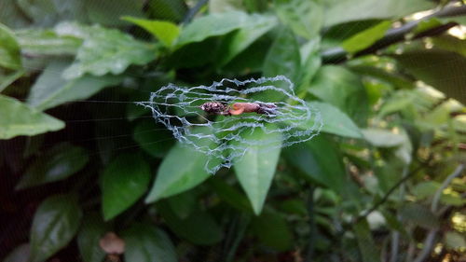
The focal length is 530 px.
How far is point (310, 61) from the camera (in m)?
0.183
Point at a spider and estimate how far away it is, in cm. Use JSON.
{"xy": [238, 108], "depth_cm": 13.8}
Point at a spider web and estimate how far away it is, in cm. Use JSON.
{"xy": [234, 128], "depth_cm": 14.6}
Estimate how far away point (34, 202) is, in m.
0.207
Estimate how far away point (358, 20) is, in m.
0.198
